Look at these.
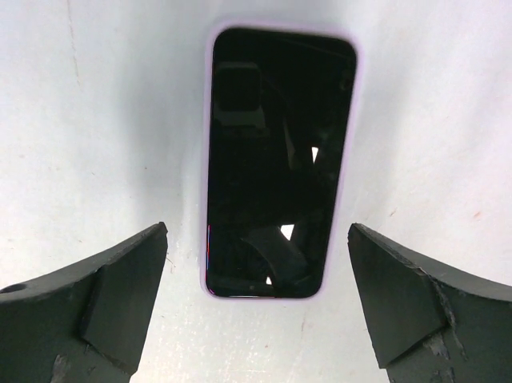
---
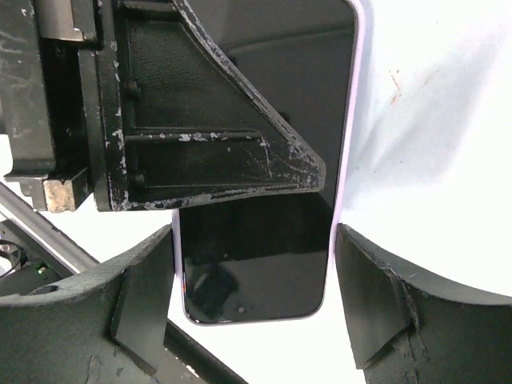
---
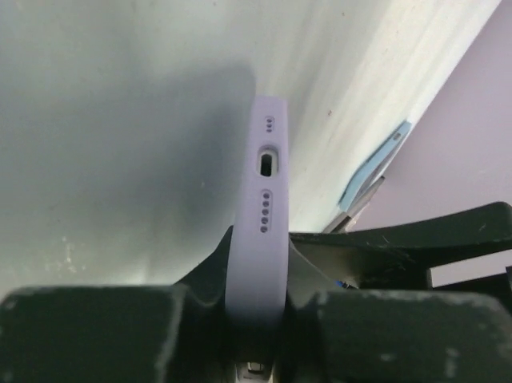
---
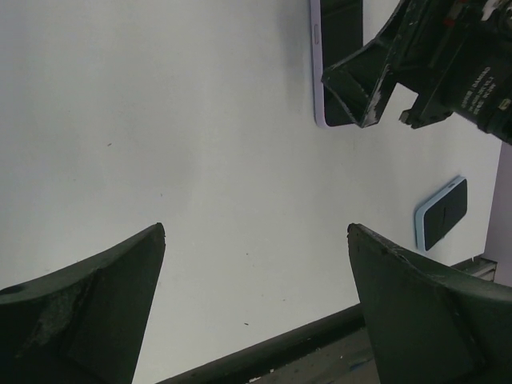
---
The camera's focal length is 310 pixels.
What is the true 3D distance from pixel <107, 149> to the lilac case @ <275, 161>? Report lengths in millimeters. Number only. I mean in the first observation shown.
87
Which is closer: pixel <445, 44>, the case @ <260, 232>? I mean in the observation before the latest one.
case @ <260, 232>
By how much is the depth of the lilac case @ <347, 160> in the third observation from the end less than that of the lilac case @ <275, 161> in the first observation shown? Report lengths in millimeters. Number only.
28
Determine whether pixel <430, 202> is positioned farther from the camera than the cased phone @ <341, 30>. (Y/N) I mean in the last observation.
Y
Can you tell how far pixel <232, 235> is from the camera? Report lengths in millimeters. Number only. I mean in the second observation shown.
138
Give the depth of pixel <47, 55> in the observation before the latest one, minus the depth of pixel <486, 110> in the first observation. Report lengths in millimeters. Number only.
-113
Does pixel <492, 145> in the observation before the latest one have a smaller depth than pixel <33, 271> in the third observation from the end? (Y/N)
N
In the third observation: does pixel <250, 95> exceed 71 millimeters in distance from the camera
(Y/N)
Y
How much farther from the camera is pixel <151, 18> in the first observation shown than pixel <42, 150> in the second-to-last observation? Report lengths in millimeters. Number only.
76
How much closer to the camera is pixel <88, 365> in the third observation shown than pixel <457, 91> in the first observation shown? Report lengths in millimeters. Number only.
136
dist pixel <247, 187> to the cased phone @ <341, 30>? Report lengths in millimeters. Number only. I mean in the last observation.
197
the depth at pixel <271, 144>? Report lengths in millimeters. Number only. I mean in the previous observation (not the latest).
95
